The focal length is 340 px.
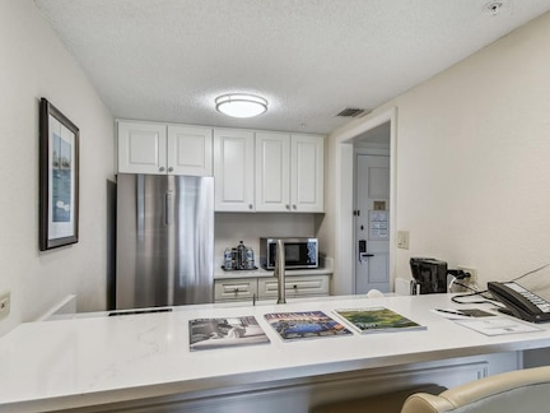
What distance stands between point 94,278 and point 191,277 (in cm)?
72

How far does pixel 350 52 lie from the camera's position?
5.92 feet

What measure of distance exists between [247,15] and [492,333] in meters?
1.53

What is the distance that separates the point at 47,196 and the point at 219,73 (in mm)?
1154

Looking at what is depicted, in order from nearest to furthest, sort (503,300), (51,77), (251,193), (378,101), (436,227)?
(503,300) < (51,77) < (436,227) < (378,101) < (251,193)

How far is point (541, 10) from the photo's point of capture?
4.66 feet

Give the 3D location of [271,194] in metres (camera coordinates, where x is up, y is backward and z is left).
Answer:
(0.12, -3.43, 0.02)

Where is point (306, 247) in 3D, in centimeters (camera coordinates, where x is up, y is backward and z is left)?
(-41, -338, -32)

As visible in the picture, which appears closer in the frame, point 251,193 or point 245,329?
point 245,329

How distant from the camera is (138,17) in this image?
1.51 meters

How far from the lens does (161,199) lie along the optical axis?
9.11 ft

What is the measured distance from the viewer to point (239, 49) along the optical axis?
5.85 feet

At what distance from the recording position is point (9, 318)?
117 cm

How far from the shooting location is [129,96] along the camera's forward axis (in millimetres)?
2493

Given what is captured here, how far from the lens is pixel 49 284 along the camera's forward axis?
4.95 feet

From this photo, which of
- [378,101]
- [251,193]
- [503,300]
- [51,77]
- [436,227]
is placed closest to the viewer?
[503,300]

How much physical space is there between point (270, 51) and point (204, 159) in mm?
1613

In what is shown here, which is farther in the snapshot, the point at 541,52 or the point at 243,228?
the point at 243,228

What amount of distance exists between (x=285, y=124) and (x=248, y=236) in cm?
127

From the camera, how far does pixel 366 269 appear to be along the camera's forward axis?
143 inches

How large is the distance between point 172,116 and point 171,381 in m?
2.56

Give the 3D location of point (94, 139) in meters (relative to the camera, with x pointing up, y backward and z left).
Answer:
(0.45, -2.37, 1.21)

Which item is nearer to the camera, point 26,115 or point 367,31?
point 26,115
